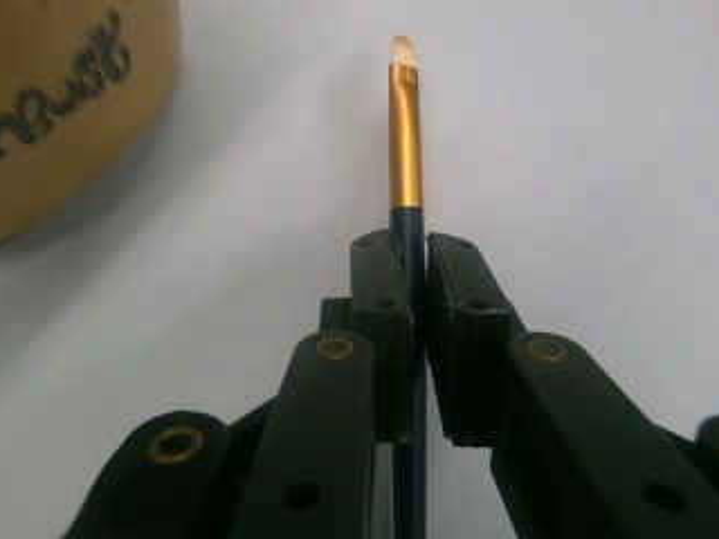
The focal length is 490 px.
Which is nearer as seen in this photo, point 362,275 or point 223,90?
point 362,275

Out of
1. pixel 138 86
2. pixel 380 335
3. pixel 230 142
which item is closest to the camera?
pixel 380 335

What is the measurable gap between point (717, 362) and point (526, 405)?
0.322 ft

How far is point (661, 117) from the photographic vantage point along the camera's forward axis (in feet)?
0.48

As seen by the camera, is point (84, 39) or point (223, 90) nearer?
point (84, 39)

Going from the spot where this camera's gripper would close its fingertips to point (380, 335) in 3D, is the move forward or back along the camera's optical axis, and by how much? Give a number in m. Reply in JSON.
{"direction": "back", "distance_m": 0.035}

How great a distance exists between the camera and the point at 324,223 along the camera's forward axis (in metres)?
0.12

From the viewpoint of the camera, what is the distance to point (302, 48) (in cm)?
13.4

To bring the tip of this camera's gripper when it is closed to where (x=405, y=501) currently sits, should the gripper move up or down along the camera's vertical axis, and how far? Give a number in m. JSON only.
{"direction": "down", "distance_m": 0.042}

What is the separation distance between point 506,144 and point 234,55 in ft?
0.26

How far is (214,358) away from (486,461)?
6.6 centimetres

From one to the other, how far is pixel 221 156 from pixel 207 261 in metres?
0.03

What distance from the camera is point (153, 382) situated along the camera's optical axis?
109mm

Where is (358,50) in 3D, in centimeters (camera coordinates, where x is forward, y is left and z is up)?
(13.6, 0.0, 6.1)

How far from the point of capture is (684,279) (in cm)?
13.4

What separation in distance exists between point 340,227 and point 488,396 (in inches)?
2.35

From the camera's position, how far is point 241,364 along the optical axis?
11.2 cm

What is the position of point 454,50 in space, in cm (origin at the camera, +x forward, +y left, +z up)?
(14.1, -2.8, 6.4)

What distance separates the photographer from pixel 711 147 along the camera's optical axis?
146 millimetres

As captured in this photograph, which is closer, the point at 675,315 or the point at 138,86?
the point at 138,86

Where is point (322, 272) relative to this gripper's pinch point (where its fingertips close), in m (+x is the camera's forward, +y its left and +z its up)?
(0.008, 0.019, 0.001)

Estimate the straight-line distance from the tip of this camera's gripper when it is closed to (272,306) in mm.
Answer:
32

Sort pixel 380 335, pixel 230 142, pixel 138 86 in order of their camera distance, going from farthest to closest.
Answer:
1. pixel 230 142
2. pixel 138 86
3. pixel 380 335

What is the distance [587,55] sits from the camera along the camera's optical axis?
14.8 cm

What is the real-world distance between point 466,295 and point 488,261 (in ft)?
0.16

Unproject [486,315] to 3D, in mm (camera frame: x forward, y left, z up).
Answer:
(76, -20, -7)

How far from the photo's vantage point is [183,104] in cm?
12.5
